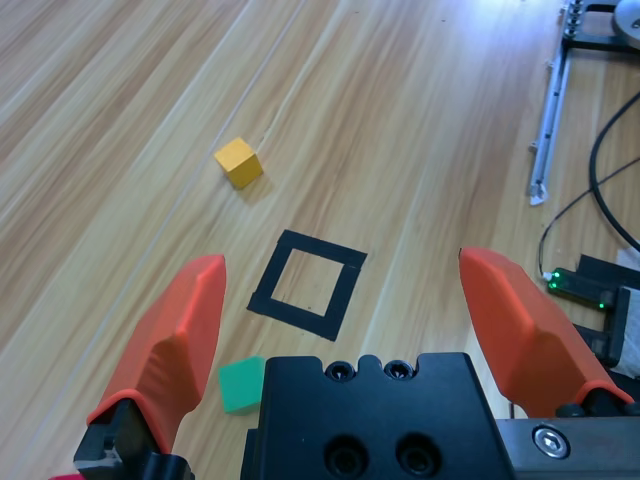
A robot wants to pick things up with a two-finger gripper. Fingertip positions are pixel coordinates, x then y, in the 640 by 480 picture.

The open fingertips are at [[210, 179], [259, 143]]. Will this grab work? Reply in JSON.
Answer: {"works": true}

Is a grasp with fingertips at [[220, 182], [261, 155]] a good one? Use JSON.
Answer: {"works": true}

